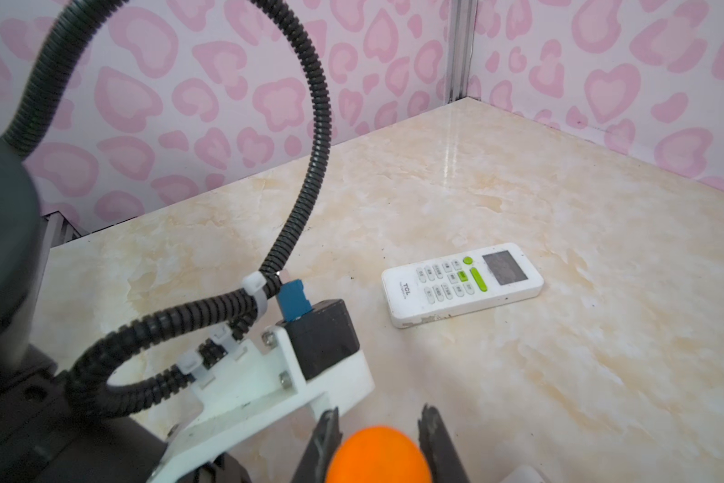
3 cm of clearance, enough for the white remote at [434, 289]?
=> no
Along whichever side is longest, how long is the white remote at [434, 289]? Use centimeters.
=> 13.9
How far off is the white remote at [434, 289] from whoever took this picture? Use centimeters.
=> 27.5
